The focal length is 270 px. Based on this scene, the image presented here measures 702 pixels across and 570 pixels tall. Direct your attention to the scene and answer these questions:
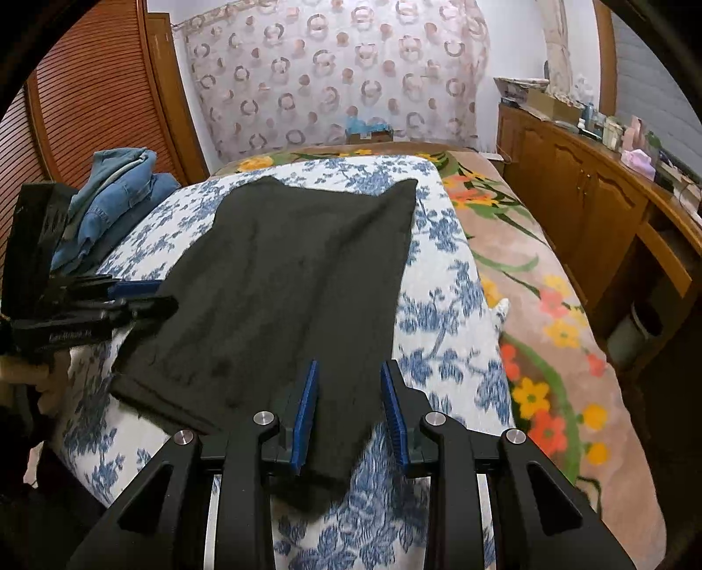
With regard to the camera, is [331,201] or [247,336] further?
[331,201]

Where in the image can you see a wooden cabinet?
(584, 211)

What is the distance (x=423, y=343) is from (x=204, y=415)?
0.142 meters

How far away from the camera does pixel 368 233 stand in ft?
0.770

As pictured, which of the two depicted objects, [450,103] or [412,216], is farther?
[450,103]

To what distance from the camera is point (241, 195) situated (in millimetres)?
296

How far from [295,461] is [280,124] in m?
2.265

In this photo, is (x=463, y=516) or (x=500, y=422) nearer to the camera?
(x=463, y=516)

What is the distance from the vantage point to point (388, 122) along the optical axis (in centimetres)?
169.4

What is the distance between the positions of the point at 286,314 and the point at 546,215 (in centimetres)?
162.5

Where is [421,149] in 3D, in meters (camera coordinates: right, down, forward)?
(0.358, -0.765, 1.214)

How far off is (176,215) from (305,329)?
0.351 m

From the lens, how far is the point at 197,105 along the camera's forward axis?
1593 mm

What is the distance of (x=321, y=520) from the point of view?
0.099 metres

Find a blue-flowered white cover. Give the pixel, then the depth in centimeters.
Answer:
(443, 307), 18.2 centimeters

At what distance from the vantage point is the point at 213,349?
171mm

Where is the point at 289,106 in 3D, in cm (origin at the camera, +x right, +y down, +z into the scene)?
(-45.4, -144.8, 165.5)

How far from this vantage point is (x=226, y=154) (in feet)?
6.434

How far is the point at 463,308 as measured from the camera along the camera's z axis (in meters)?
0.179

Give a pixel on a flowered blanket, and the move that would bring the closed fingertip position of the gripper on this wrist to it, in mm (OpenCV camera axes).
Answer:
(540, 316), offset (372, -7, 321)
